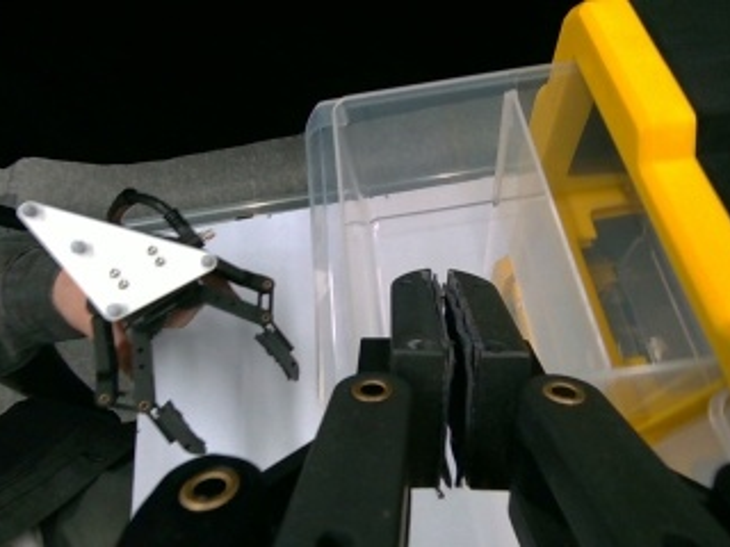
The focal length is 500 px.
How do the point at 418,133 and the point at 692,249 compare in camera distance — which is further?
the point at 418,133

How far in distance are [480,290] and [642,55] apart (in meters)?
0.105

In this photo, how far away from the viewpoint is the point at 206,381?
0.446m

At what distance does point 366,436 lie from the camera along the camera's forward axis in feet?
0.203

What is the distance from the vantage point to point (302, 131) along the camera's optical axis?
4.252 feet

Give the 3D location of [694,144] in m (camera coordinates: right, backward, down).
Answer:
(0.096, -0.139, -0.038)

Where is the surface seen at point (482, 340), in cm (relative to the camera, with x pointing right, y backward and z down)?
(1.9, -7.9, 1.1)

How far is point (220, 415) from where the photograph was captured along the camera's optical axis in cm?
43.1

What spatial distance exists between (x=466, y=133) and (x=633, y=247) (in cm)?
10.1

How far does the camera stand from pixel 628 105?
0.144 m

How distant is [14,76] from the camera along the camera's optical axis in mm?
1041

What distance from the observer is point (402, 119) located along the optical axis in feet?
0.634

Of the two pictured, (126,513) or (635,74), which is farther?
(126,513)

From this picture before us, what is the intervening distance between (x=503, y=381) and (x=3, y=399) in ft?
4.699

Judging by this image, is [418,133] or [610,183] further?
[610,183]

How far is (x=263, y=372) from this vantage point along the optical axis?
0.445 meters

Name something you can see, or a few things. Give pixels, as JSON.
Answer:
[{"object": "pulled-out clear drawer", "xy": [409, 217]}]

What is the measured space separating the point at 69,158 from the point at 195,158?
0.295 metres
